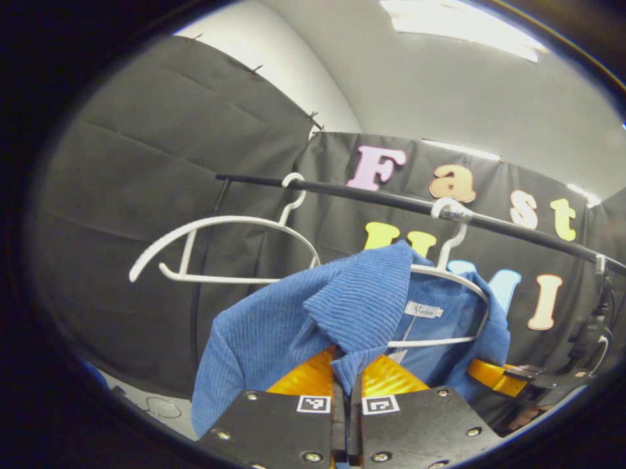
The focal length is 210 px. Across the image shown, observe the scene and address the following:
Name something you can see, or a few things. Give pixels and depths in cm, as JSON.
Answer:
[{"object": "jacket", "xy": [294, 319], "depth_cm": 15.5}, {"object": "black rail", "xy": [385, 198], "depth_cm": 24.7}]

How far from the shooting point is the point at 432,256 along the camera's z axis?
76.1 centimetres

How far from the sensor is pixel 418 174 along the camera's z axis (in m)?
0.912

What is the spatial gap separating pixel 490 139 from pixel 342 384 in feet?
9.960

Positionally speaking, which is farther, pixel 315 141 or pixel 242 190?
pixel 315 141

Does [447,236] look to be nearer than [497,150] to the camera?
Yes

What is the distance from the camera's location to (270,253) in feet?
3.431

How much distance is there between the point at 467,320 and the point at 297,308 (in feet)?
0.719

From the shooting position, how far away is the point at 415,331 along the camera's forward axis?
0.633 ft

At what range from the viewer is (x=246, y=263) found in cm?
101.5

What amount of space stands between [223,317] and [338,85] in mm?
3024

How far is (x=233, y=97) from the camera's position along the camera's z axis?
0.787 m

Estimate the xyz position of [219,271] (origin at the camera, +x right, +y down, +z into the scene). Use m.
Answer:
(-0.448, 0.195, 0.902)

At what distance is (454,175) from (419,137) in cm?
223.5

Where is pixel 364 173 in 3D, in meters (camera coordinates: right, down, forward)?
(0.260, -0.366, 1.025)

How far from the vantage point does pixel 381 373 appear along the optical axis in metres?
0.084

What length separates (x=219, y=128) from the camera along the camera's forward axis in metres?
0.793

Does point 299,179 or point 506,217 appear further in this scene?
point 506,217
